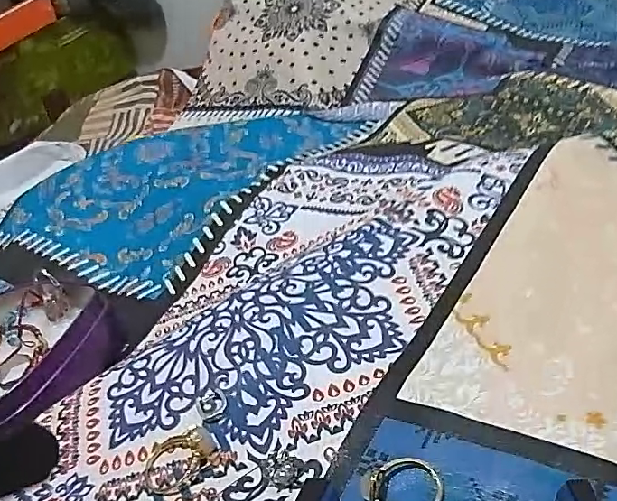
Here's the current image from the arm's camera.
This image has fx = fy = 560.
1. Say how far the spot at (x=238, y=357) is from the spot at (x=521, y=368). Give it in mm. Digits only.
95
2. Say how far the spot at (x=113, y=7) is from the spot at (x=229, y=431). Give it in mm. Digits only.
1751
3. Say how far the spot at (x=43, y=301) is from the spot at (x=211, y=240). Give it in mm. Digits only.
103
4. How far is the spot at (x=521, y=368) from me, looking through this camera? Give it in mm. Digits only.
162
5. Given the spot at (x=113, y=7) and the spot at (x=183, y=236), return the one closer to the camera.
spot at (x=183, y=236)
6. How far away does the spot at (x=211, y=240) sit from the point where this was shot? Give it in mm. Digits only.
322
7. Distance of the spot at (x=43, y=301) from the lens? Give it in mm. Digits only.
285
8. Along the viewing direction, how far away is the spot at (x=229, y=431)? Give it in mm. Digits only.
167
